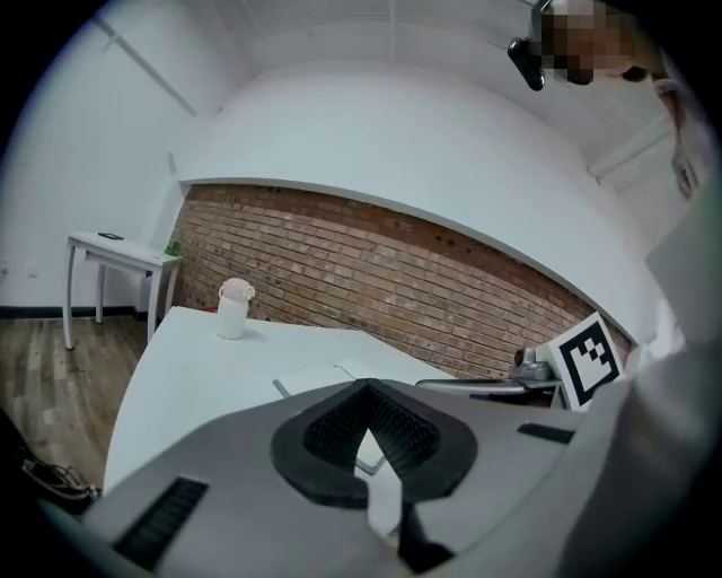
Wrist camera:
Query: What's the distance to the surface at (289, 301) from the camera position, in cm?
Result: 94.5 centimeters
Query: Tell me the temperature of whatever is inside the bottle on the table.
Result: Can't tell from the photo.
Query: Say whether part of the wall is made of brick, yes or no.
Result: Yes, it is.
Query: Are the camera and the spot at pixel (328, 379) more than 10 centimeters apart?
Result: Yes
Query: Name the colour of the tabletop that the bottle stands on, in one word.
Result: White
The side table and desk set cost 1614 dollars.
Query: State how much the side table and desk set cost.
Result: The set cost 1614 dollars.
